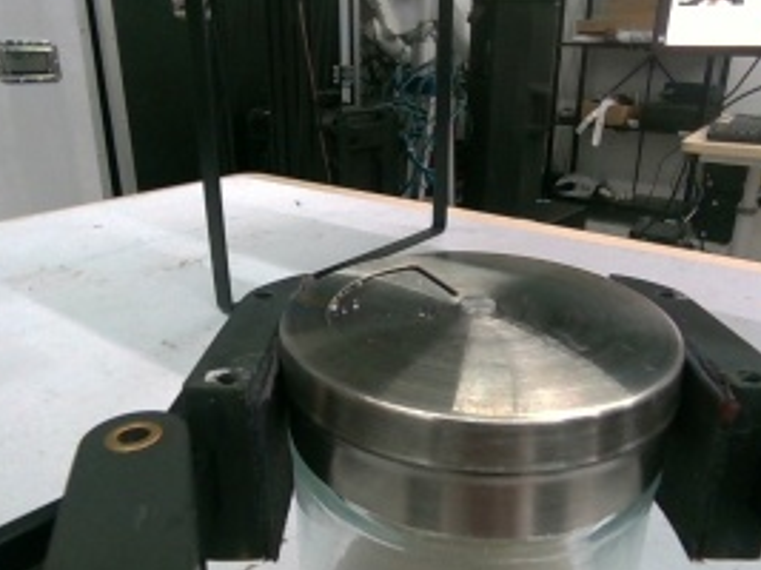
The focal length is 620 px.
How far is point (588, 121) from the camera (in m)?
2.818
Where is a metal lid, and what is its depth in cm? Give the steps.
Position in the image: (483, 366)
Edge pixels: (292, 394), (676, 394)
Span in the image = 676 - 292 = 384 px
Real span ~ 4.5 cm
Distance = focal length * real span / span in the image = 620 * 4.5 / 384 = 7.3 cm
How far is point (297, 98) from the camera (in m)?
1.374
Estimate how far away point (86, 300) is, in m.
0.340
